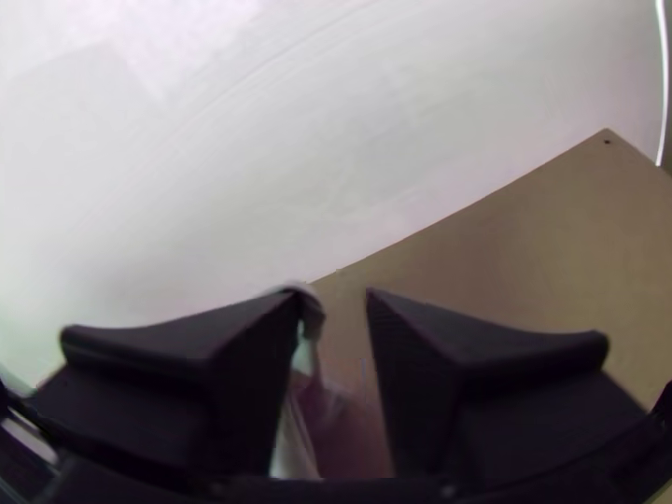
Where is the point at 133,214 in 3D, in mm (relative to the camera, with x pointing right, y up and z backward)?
(-214, 34, -290)

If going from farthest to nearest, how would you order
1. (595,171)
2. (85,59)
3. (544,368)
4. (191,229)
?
(191,229) → (595,171) → (85,59) → (544,368)

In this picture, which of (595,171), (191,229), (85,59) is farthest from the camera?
(191,229)

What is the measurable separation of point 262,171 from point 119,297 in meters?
0.289

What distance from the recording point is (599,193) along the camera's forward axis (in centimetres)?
21.3

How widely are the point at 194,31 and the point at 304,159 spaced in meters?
0.149

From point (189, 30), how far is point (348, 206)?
220 mm

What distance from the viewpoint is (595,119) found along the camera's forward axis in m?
0.273

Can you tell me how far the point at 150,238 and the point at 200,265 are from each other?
2.57 inches

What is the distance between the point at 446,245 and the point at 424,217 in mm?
58

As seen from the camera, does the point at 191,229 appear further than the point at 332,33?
Yes

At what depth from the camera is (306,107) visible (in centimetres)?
24.5

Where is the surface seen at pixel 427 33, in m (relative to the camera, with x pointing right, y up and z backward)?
(0.077, 0.177, -0.210)

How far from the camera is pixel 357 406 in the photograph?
23.0 cm

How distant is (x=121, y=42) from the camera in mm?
176

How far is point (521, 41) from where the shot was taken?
0.215 m

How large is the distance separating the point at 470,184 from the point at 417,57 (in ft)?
0.477

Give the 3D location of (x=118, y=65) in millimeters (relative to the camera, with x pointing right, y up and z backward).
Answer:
(-185, 150, -189)

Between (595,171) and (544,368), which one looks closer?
(544,368)

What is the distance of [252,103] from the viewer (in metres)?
0.236

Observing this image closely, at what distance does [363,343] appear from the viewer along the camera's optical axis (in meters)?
0.265

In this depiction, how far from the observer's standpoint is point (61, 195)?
25.8cm

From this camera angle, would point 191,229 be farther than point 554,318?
Yes
